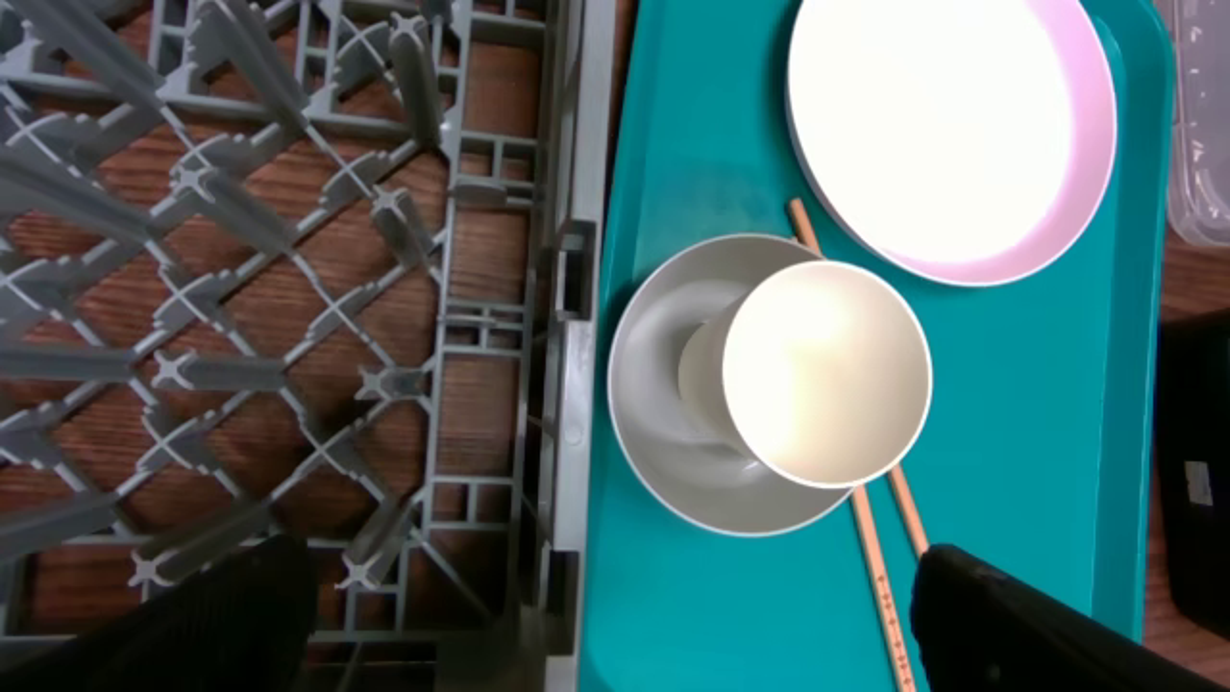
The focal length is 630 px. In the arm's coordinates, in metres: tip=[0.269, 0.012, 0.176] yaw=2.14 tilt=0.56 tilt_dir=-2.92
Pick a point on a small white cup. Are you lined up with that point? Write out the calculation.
Small white cup: at (827, 371)
Where the gripper would land: (552, 487)
Error right in the image: about 0.099 m
Error up in the image: about 0.034 m
Image right, in the arm's axes = (cos(yaw), sin(yaw)) = (cos(2.14), sin(2.14)) = (-0.539, 0.842)
Image up, in the arm's axes = (-sin(yaw), cos(yaw)) = (-0.842, -0.539)
Move = error right * image right + error up * image up = 0.099 * (-0.539, 0.842) + 0.034 * (-0.842, -0.539) = (-0.082, 0.065) m
Target = tip + move = (0.269, 0.012) + (-0.082, 0.065) = (0.187, 0.077) m
Distance to move = sqrt((-0.082)^2 + 0.065^2) = 0.105 m
Lined up (within 0.02 m)? 0.105 >= 0.02, so no
